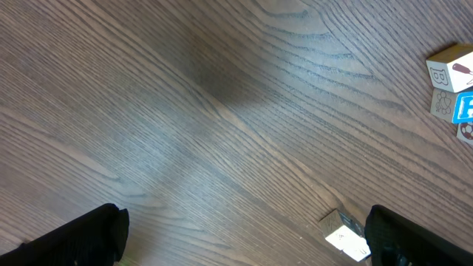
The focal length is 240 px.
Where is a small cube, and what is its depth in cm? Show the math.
Location: (451, 63)
Edges: (449, 48), (449, 91)
Apparent span = 91 - 48 = 43 px
Physical span ≈ 4.0 cm
Depth = focal length · physical span / apparent span = 240 · 4.0 / 43 = 22.3 cm
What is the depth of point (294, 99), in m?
0.255
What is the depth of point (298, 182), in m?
0.295
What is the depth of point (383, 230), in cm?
8.2
